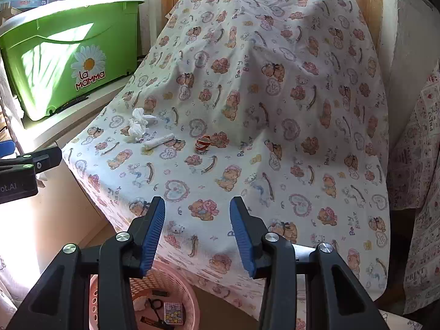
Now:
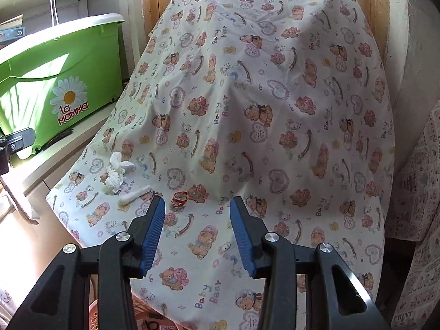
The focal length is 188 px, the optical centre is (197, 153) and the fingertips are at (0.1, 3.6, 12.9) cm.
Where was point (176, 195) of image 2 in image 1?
[201, 138]
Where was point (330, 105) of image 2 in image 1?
[330, 72]
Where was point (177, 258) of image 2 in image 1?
[205, 191]
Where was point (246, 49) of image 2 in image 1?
[261, 24]
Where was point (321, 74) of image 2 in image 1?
[322, 48]
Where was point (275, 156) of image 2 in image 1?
[287, 107]
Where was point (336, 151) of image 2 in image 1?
[337, 109]
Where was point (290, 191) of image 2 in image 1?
[301, 139]
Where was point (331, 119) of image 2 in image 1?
[331, 83]
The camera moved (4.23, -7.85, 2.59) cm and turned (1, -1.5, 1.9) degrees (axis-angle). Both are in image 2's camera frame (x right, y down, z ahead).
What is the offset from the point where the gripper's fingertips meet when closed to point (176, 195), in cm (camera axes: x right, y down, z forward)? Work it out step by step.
In image 1: (201, 138)
Lens distortion: small
Without the rotation = (201, 138) rotated by (-1, 1.5, -1.9) degrees = (205, 141)
Disparity in y = 141 - 195 = -54 px
Pixels from centre = 141 - 153 = -12 px
Depth = (focal length × move down - pixels from centre × move ahead) / disparity = (188 × (-7.85) - (-12) × 2.59) / (-54) = (-1475.8 - (-31.08)) / (-54) = -1444.72 / (-54) = 26.8 cm
Right of the camera ≈ -3.1 cm
Down from the camera ≈ 6.2 cm
From the fingertips = (right, down, depth) - fingertips = (-3.1, 6.2, 26.8) - (0.1, 3.6, 12.9) = (-3.2, 2.6, 13.9) cm
If I closed now, would that point be between the fingertips? no
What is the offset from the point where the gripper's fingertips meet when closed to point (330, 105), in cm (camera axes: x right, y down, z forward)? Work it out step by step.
In image 1: (330, 72)
Lens distortion: too large to triangulate
Depth ≈ 22.2 cm
Right of the camera ≈ 19.8 cm
Down from the camera ≈ -7.1 cm
From the fingertips = (right, down, depth) - fingertips = (19.8, -7.1, 22.2) - (0.1, 3.6, 12.9) = (19.7, -10.7, 9.3) cm
If I closed now, would that point be between the fingertips? no
